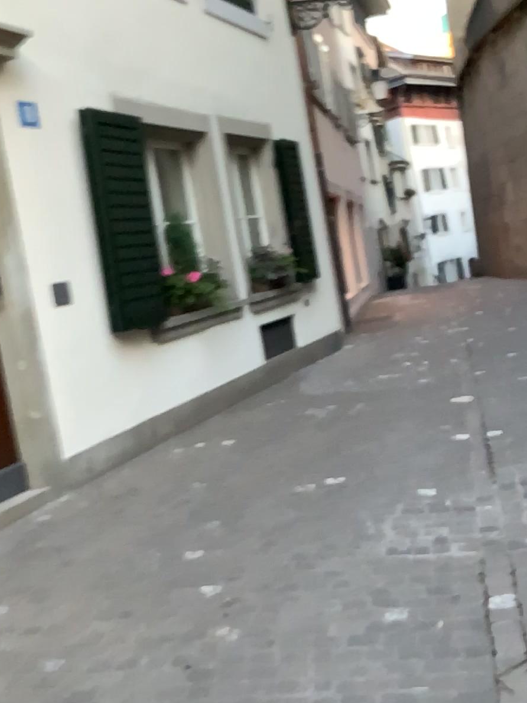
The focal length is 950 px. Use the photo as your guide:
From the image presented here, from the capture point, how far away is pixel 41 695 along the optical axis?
119 inches

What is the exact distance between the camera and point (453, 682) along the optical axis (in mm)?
2823

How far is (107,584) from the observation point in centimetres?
395

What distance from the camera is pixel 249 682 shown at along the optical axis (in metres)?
2.96

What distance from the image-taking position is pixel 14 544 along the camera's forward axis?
458cm

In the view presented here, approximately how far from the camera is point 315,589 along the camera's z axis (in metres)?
3.68

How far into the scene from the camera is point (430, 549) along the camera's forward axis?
3.96 metres
